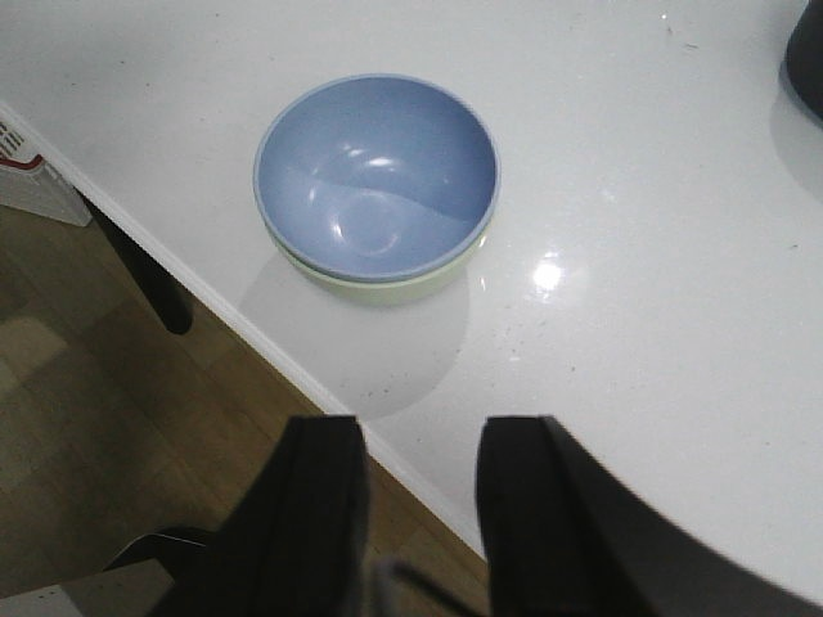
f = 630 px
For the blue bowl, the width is 13.3 cm.
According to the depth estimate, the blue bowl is 40.4 cm from the camera.
